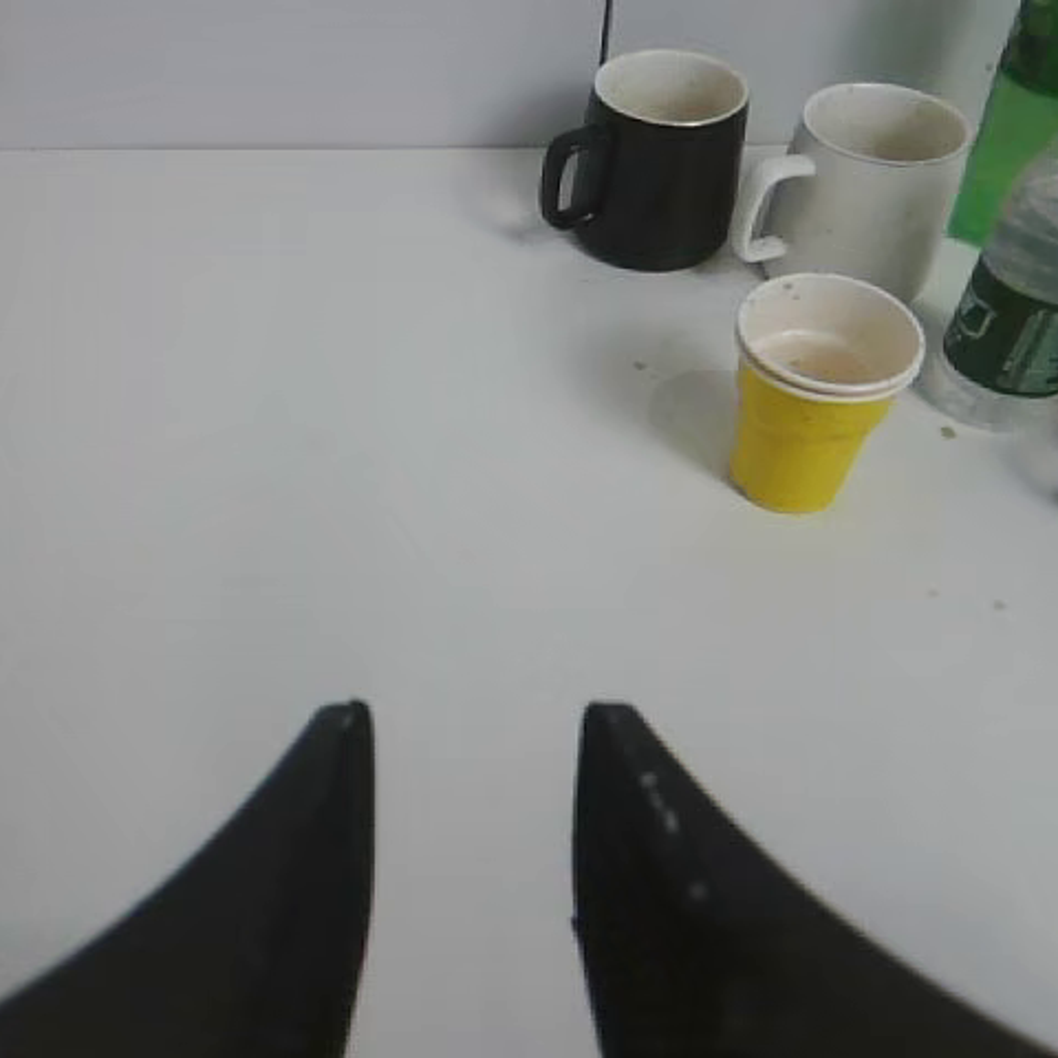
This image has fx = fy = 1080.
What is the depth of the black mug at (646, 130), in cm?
59.9
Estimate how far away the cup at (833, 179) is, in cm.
52.1
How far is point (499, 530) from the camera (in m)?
0.46
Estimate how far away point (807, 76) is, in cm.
67.1
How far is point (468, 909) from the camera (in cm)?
34.8
